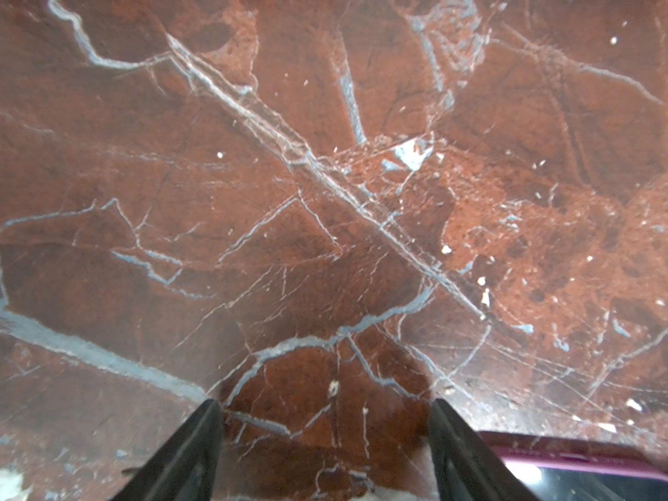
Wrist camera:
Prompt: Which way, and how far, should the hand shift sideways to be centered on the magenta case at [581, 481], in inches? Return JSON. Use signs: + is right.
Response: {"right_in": 3}

